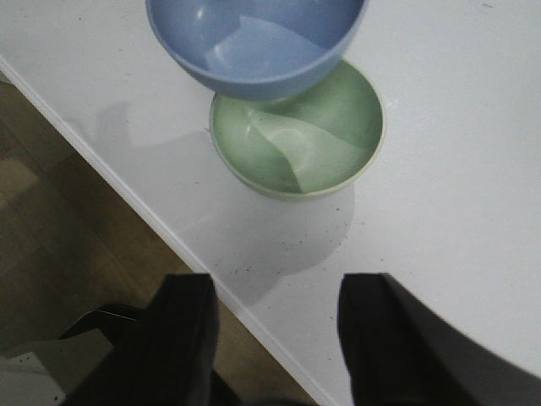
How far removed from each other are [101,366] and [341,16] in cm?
25.4

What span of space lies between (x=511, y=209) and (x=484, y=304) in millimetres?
86

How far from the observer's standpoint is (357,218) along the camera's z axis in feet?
1.140

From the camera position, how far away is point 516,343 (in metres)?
0.309

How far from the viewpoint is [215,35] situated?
298 millimetres

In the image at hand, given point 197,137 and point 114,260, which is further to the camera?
point 114,260

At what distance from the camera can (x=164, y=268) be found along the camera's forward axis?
1.132m

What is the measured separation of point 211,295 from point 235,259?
234 millimetres

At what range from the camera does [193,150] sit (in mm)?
374

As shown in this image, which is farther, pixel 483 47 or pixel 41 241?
pixel 41 241

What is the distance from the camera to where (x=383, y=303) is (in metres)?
0.096

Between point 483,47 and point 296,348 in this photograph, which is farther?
point 483,47

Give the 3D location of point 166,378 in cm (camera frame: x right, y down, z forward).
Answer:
(-1.8, 3.2, 7.3)

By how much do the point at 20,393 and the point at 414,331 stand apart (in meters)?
0.699

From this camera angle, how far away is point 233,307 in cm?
32.1

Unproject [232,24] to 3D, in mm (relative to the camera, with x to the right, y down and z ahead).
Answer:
(-25, -122, 303)

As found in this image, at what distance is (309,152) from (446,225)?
12.8 cm

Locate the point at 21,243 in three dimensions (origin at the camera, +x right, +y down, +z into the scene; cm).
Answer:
(-68.4, 13.9, 116.7)

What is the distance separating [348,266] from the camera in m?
0.332

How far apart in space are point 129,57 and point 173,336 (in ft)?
1.275

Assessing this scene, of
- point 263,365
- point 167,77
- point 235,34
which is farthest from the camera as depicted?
point 263,365

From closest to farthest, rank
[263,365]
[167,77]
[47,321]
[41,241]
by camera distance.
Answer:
[167,77] < [263,365] < [47,321] < [41,241]

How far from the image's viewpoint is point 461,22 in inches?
17.06
